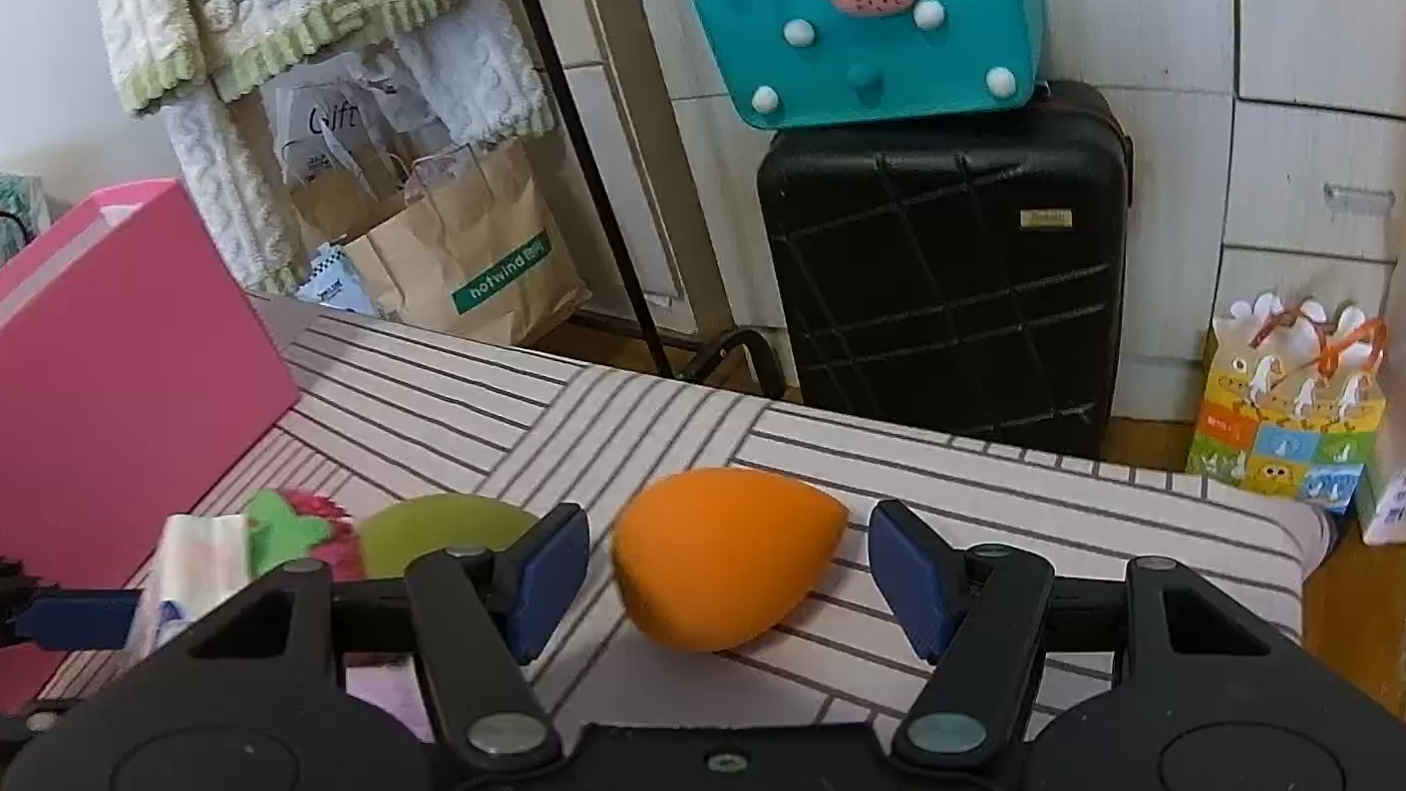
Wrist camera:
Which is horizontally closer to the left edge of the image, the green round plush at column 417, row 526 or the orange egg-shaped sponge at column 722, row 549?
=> the green round plush
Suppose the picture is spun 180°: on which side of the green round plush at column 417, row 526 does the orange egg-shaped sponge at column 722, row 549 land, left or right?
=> left
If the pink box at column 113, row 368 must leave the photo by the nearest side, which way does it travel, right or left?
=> left
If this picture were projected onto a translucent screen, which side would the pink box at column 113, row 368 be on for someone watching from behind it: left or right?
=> right
